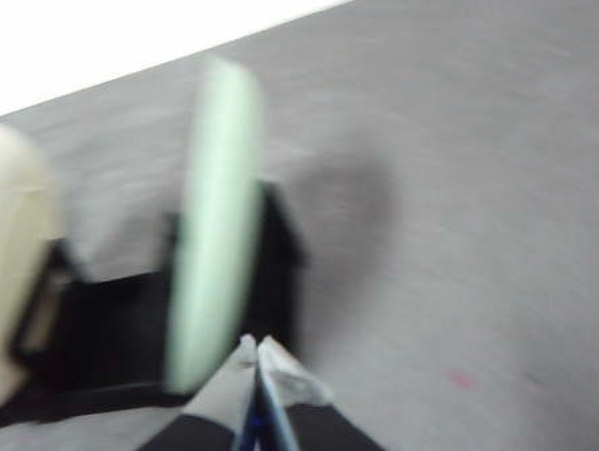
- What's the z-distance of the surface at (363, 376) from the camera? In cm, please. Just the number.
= 36.7
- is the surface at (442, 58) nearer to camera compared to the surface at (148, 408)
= No.
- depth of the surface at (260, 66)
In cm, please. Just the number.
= 68.8
